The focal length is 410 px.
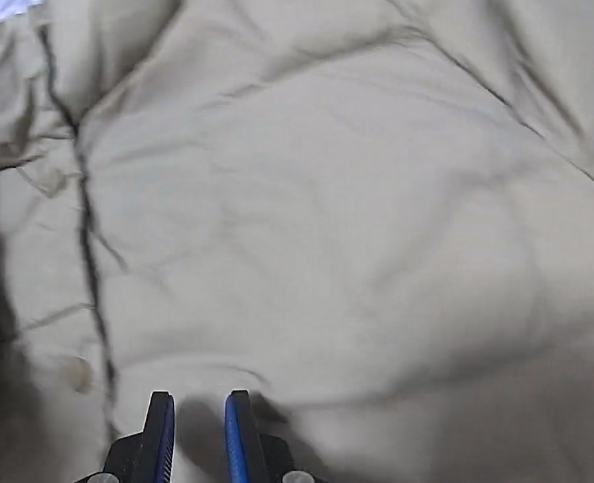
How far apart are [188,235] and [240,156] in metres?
0.036

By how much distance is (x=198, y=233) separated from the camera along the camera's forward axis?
145 millimetres

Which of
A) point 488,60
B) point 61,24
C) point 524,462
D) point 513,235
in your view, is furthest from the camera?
point 61,24

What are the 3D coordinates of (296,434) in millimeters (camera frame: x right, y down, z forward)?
(2, 59, 115)

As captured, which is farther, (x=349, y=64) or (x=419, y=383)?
(x=349, y=64)

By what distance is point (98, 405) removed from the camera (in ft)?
0.423

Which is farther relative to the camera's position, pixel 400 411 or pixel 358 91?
pixel 358 91

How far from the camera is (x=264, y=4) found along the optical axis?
16.6 centimetres

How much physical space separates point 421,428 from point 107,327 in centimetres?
11.6

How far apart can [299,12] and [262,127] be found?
6.1 centimetres

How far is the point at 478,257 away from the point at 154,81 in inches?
6.27

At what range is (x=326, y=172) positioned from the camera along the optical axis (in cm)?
14.4

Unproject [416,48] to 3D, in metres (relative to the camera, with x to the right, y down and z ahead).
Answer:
(0.053, -0.079, 0.149)

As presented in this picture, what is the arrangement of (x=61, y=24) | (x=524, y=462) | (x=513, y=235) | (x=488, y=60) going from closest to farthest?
(x=524, y=462) → (x=513, y=235) → (x=488, y=60) → (x=61, y=24)

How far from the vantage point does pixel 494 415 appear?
0.332ft

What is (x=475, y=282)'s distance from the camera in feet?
0.389

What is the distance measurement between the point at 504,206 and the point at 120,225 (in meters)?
0.144

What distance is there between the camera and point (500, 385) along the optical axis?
104 millimetres

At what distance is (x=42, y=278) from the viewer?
14.5 centimetres

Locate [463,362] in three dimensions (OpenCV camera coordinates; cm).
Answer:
(5.1, 3.3, 11.1)

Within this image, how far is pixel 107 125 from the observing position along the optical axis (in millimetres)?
176

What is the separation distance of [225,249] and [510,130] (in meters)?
0.116
